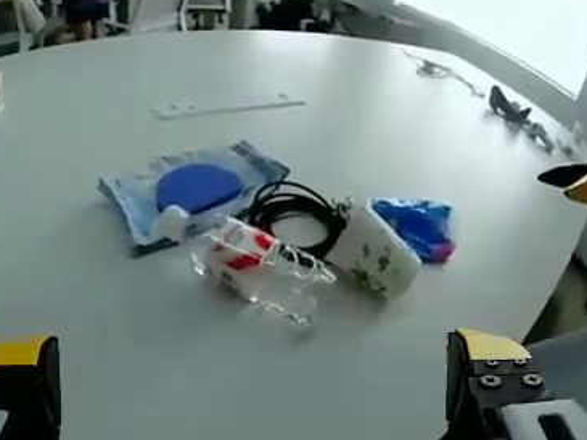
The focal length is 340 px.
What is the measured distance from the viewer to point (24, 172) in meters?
0.36

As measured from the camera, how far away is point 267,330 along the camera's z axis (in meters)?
0.29

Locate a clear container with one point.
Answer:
(256, 268)

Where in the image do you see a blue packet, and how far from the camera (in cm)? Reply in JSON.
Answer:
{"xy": [414, 228], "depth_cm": 42.0}

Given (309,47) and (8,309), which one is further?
(309,47)

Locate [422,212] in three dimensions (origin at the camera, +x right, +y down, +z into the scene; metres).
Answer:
(0.168, -0.007, 0.423)

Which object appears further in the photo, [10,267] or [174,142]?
[174,142]

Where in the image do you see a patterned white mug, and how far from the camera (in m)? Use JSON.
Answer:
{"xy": [372, 257], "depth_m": 0.315}

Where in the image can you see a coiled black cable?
[293, 220]

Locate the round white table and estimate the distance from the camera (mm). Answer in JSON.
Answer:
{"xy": [98, 346], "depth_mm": 239}

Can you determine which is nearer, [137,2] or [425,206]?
[425,206]

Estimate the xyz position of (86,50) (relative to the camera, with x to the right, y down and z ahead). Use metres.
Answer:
(-0.562, -0.467, 0.726)

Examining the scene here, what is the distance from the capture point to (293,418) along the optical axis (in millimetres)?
240

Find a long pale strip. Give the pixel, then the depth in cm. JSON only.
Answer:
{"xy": [227, 106], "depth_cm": 58.9}

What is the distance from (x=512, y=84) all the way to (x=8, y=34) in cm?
344.5

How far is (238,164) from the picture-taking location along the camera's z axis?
44.5cm

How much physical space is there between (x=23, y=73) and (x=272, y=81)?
62.9 centimetres

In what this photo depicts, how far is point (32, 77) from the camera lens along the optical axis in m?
0.57

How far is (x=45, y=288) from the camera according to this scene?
0.26 meters

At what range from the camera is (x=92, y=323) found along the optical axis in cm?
25.2

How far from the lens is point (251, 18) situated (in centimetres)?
284.1

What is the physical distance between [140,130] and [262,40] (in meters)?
0.70

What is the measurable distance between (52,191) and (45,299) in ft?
0.53
